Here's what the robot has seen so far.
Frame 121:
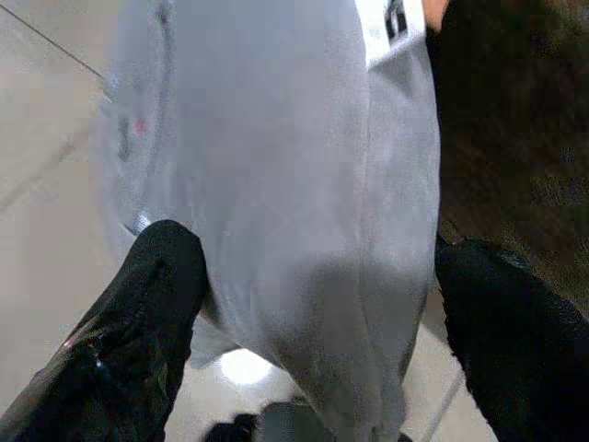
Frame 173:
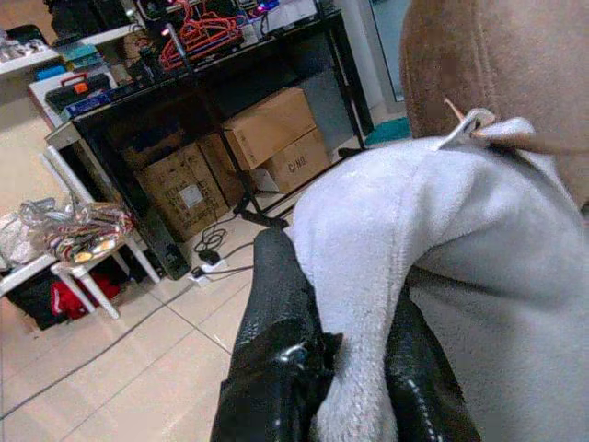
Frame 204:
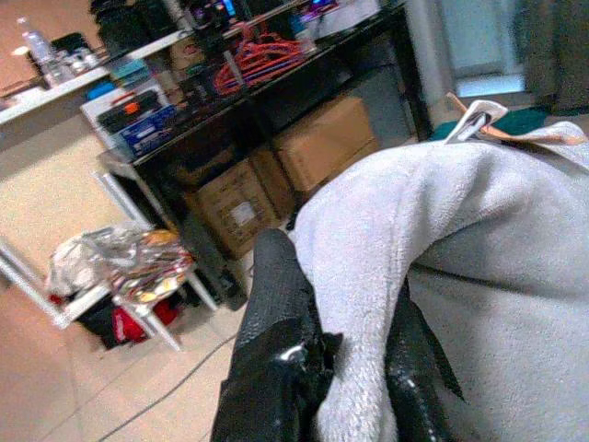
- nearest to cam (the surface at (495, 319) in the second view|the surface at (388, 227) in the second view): The surface at (388, 227) in the second view.
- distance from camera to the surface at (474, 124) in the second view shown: 4 inches.
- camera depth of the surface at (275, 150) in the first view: 3 inches.
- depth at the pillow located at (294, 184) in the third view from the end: 3 inches.
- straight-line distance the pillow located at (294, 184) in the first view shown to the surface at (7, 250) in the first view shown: 19 inches.
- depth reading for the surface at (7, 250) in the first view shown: 17 inches.
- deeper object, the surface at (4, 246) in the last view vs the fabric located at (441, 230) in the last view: The surface at (4, 246) in the last view.
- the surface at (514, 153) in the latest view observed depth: 4 inches.
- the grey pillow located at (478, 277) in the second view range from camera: 4 inches.
